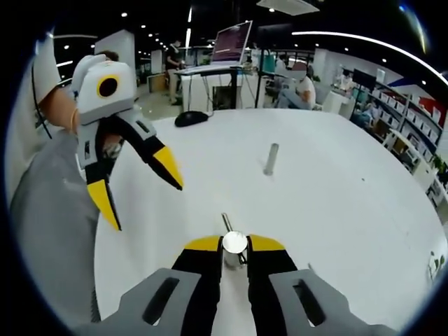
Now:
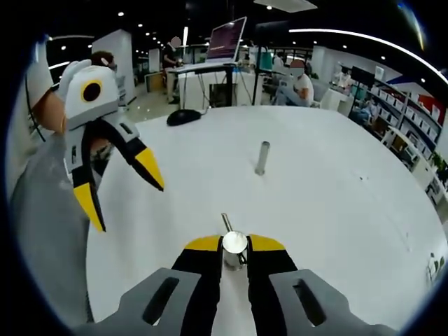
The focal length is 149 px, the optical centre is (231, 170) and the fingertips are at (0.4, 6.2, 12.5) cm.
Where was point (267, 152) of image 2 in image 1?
[276, 154]
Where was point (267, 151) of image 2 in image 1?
[275, 153]
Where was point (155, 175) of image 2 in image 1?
[174, 174]
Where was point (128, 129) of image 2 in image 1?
[144, 127]
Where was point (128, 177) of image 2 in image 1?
[136, 176]
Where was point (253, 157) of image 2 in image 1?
[261, 159]
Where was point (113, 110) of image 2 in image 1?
[129, 107]
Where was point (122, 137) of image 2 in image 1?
[139, 135]
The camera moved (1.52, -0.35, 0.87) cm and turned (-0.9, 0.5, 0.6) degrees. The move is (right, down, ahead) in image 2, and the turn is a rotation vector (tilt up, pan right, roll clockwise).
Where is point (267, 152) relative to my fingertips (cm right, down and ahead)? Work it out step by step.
In image 1: (276, 154)
Lens distortion: small
Corrected for the turn = (276, 154) rotated by (0.9, -0.5, -0.6) degrees = (274, 151)
Disparity in x = 274 - 267 = 7 px, too small to triangulate
Depth by eye ≈ 23.7 cm
Right of the camera = (x - centre x) · depth / focal length = (267 - 231) · 23.7 / 149 = 5.7 cm
Down from the camera = (y - centre y) · depth / focal length = (152 - 170) · 23.7 / 149 = -2.9 cm
From the fingertips = (right, down, depth) - fingertips = (5.7, -2.9, 23.7) - (0.4, 6.2, 12.5) = (5.3, -9.1, 11.2) cm
Between the fingers? no
